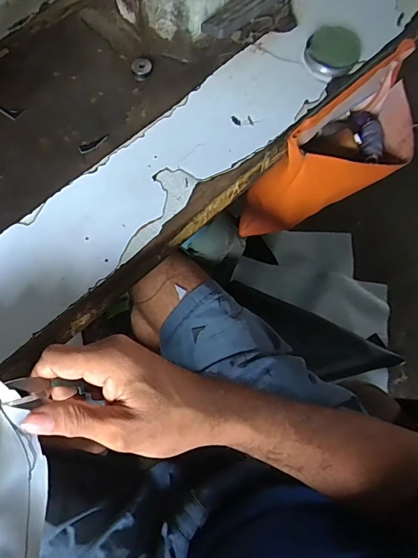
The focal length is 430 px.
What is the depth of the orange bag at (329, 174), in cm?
51.8
